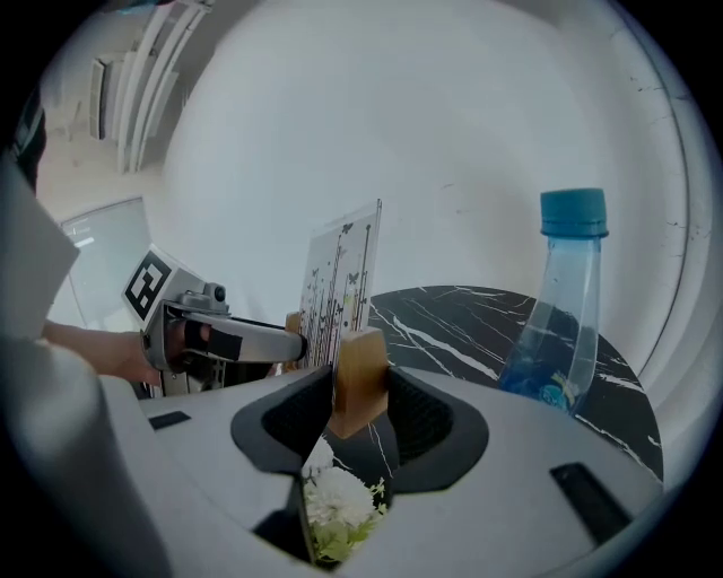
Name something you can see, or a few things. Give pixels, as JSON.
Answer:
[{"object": "pane", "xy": [342, 278]}]

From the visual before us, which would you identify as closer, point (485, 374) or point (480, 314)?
point (485, 374)

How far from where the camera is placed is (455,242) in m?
0.443

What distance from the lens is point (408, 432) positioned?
0.265 ft

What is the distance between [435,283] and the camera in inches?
20.27

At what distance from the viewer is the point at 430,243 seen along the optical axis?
47.5cm

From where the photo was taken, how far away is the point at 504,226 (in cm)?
36.8

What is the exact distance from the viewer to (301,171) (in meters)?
0.546

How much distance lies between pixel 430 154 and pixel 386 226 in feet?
0.805

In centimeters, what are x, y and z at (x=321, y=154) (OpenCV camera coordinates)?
(-13.6, -45.5, 49.1)

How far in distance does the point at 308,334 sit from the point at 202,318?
0.088 metres

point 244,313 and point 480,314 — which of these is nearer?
point 480,314

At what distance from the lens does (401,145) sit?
39.4 cm

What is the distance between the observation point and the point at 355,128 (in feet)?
1.363

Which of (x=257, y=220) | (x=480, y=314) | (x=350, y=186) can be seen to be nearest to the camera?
(x=480, y=314)

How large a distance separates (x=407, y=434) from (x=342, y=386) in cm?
5.0

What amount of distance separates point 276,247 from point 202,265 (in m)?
1.257

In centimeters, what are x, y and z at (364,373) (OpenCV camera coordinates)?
(0.2, 5.4, 9.9)
